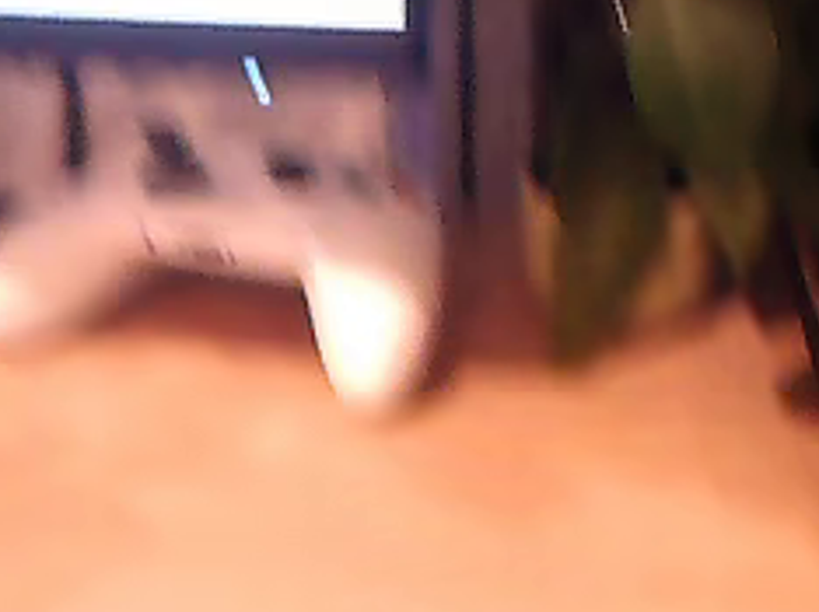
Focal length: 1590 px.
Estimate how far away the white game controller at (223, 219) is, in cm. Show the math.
Actual span ≈ 12.5 cm
Endpoints: (65, 192), (438, 257)
Span in the image = √((438 - 65)² + (257 - 192)²) = 379 px
Distance from the camera = focal length × actual span / span in the image = 1590 × 12.5 / 379 = 52.4 cm
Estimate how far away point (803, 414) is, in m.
0.456
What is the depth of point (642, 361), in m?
0.487
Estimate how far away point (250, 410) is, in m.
0.470
